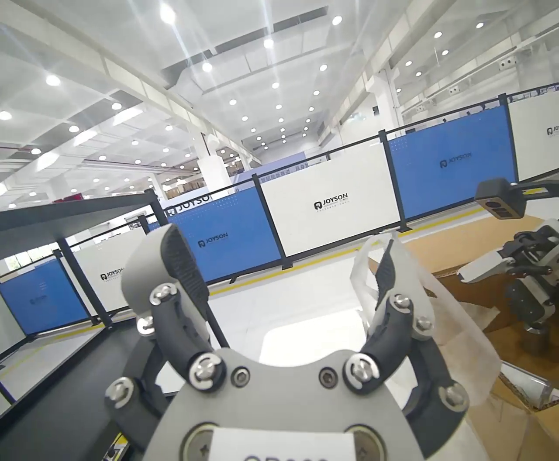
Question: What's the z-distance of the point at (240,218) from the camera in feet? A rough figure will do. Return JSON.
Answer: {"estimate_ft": 8}

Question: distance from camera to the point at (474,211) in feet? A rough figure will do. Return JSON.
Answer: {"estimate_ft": 8}

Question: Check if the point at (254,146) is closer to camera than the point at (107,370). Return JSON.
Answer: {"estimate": false}

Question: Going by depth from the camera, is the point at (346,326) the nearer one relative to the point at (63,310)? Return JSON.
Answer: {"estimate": true}

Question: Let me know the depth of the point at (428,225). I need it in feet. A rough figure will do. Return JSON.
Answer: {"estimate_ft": 8}

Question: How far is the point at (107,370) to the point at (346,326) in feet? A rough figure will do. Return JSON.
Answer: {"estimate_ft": 2}

